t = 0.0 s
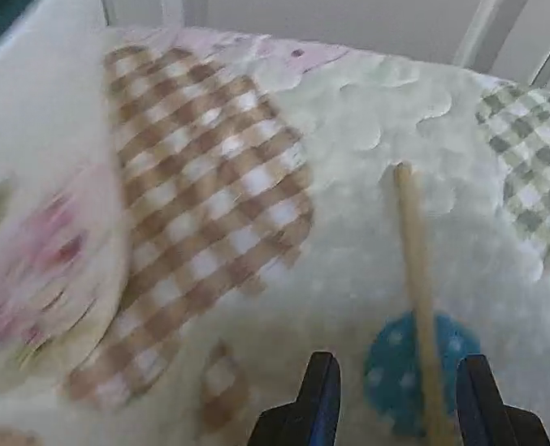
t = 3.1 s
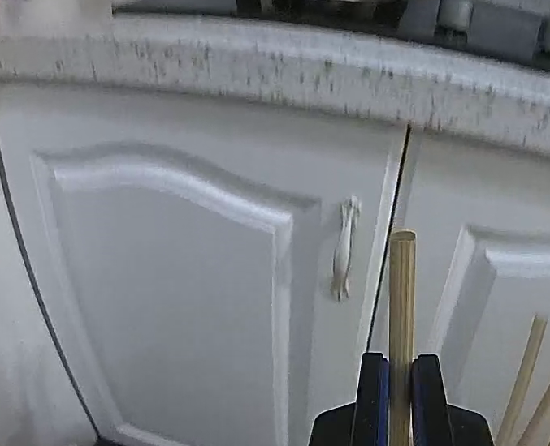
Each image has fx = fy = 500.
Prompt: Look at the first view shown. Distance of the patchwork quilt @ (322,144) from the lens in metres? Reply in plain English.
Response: By my estimate, the patchwork quilt @ (322,144) is 0.187 metres from the camera.

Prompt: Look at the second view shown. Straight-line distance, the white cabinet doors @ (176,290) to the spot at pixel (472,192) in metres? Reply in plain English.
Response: The white cabinet doors @ (176,290) and the spot at pixel (472,192) sit about 0.329 metres from each other.

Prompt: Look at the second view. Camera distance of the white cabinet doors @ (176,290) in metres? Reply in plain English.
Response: The range from the camera to the white cabinet doors @ (176,290) is 0.544 metres.

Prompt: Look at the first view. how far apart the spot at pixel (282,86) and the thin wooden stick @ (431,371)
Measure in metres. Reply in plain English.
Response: The real-world distance between the spot at pixel (282,86) and the thin wooden stick @ (431,371) is approximately 0.125 metres.

